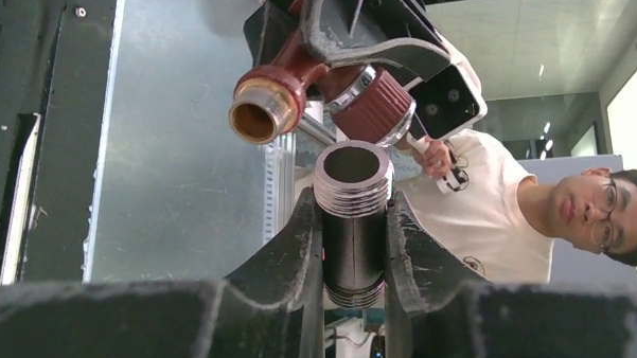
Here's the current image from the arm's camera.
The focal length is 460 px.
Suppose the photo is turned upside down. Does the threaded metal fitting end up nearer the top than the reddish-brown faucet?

Yes

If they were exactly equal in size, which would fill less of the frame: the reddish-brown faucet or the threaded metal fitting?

The reddish-brown faucet

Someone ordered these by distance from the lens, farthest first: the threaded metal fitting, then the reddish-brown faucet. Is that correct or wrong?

Wrong

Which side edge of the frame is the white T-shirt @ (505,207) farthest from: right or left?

Left

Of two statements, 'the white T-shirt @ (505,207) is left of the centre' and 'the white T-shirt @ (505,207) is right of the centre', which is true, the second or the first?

The second

